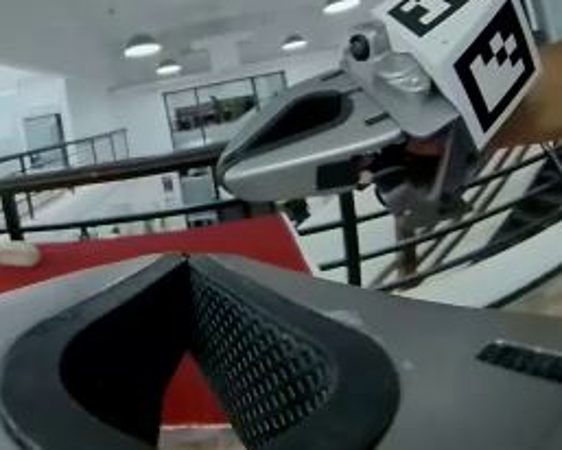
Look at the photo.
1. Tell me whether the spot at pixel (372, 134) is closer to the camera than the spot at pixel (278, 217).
yes
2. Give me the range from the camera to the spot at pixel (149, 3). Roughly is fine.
4401 millimetres
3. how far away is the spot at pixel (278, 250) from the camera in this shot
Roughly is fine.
1023 millimetres
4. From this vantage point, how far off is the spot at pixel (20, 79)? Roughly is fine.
4722 millimetres
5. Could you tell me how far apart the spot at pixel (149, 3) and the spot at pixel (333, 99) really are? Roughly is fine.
5914 millimetres
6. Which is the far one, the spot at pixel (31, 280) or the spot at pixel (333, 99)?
the spot at pixel (31, 280)
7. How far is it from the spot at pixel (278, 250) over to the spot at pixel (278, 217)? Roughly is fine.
255 millimetres
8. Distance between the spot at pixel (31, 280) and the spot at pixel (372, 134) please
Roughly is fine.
1107 millimetres
